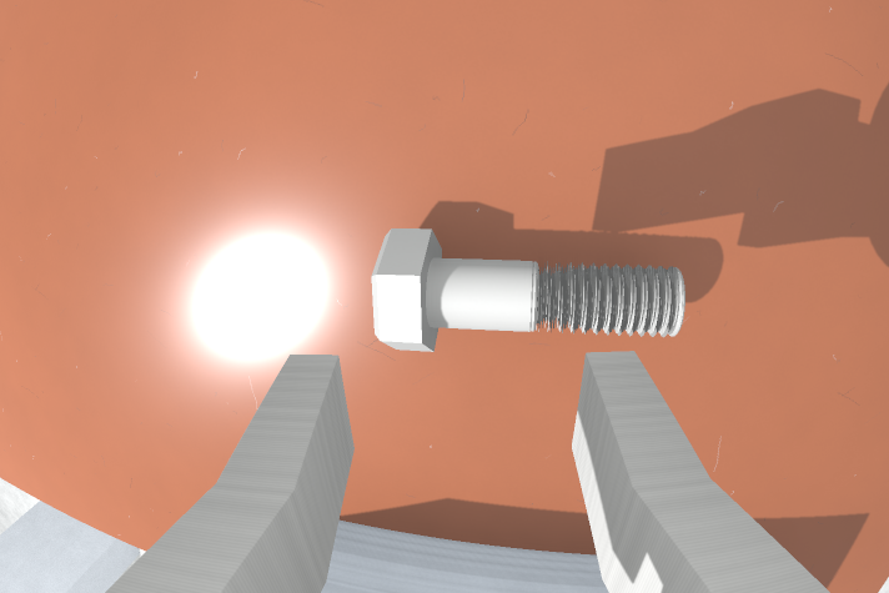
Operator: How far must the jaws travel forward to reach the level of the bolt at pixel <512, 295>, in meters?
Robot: 0.05 meters in the pointing direction.
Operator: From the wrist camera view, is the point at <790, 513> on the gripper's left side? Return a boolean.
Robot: False
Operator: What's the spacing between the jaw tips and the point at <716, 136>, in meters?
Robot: The fingertips are 0.11 meters from the point at <716, 136>.
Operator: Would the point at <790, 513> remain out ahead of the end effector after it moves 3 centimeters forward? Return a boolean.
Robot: True
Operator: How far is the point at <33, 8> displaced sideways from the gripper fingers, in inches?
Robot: My estimate is 7 inches left.
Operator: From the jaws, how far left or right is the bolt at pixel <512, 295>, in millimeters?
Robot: 13 millimeters right or so.
